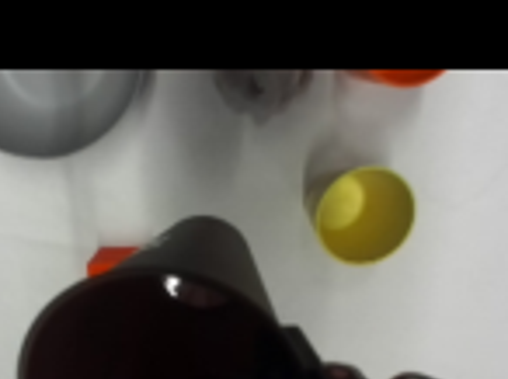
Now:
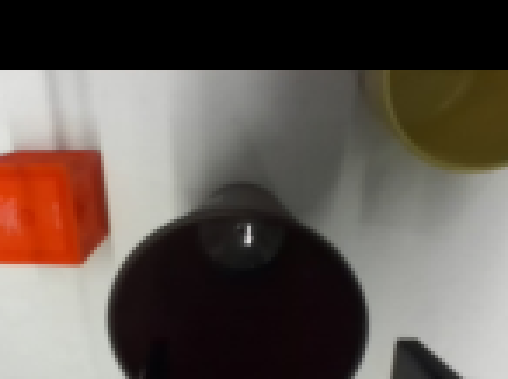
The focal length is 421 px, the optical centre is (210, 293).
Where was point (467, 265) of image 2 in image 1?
[372, 304]
